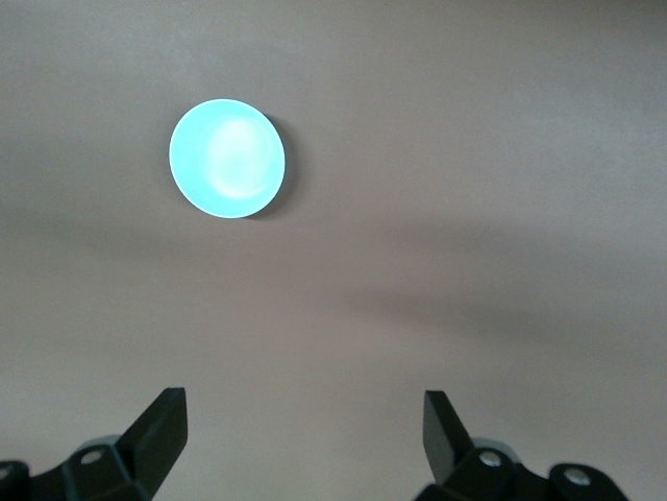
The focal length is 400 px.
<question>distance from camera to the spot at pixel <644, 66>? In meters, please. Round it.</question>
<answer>0.41 meters.</answer>
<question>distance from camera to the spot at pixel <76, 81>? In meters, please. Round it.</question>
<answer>0.44 meters.</answer>
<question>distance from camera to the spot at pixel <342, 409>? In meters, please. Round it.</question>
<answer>0.54 meters.</answer>
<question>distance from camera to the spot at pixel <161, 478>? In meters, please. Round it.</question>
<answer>0.13 meters.</answer>
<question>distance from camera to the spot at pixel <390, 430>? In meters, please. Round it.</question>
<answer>0.55 meters.</answer>
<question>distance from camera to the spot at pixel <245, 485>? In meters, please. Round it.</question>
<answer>0.58 meters.</answer>
